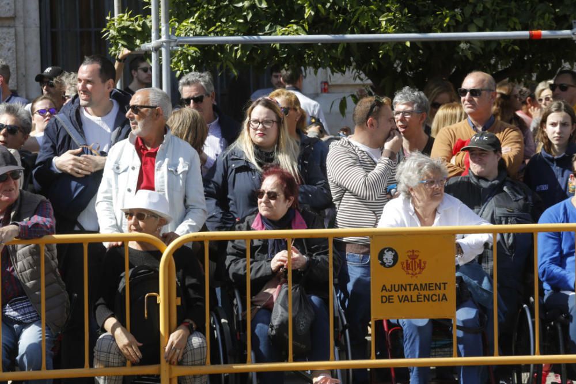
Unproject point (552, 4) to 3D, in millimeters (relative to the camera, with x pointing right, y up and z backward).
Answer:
(2213, 1573, -15852)

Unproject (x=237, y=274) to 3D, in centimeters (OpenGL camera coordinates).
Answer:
(-31, -50, -1138)

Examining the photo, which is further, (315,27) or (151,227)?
(315,27)

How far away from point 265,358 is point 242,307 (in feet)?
1.77

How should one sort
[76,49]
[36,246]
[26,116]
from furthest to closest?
[76,49]
[26,116]
[36,246]

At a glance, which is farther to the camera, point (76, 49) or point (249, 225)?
point (76, 49)

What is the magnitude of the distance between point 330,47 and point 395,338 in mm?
4294

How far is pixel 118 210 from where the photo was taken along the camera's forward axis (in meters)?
11.9

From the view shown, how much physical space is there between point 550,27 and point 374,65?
5.52ft

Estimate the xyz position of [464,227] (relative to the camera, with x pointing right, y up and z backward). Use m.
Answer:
(1.01, -0.20, -10.84)

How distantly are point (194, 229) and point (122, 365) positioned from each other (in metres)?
1.35

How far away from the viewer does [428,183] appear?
39.0 feet

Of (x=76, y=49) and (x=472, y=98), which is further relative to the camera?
(x=76, y=49)

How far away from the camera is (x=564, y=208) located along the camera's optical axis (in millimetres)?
12211

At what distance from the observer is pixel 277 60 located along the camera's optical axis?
1614 cm

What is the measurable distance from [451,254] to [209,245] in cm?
233

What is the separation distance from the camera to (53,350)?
11484 mm

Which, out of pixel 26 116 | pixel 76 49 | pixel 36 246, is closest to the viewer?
pixel 36 246

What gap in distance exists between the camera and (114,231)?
11758 millimetres

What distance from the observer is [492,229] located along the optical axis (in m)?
10.8

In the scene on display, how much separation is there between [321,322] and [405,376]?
3.50 feet

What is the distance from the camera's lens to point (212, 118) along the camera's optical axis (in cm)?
1502

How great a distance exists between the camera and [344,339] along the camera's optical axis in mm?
11562
